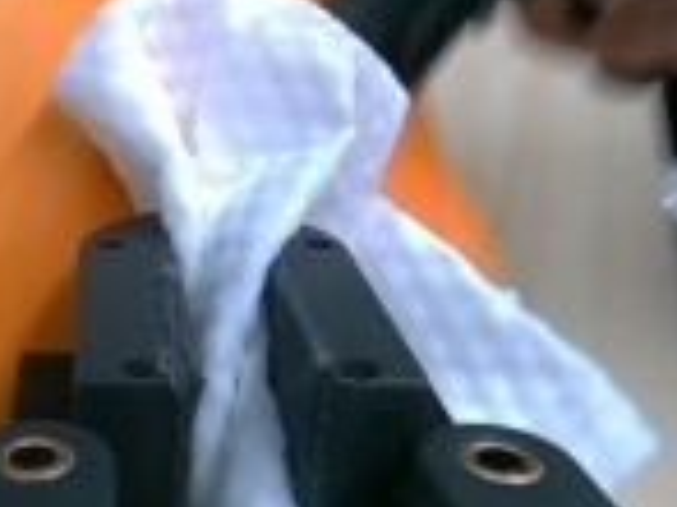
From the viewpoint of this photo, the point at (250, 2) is 11.4 cm away.
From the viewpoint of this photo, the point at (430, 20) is 16.1 cm away.
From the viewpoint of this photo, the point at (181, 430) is 8.0 cm away.
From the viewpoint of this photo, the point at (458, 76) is 41.5 cm away.
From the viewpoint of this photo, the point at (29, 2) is 12.5 cm away.
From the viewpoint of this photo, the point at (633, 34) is 23.4 cm away.
